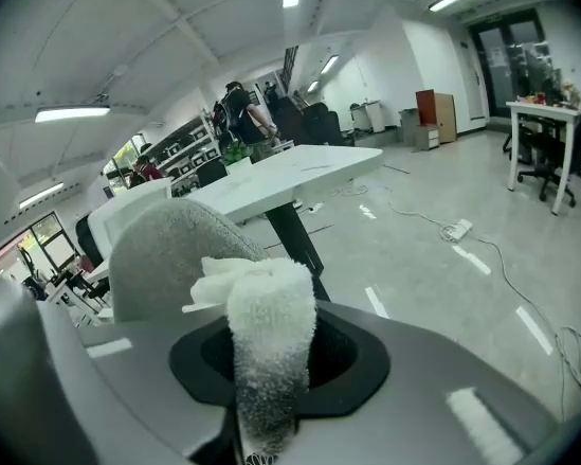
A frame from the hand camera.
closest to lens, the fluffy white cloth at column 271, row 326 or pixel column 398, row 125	fluffy white cloth at column 271, row 326
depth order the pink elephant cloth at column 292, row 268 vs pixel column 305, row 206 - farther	Not in the image.
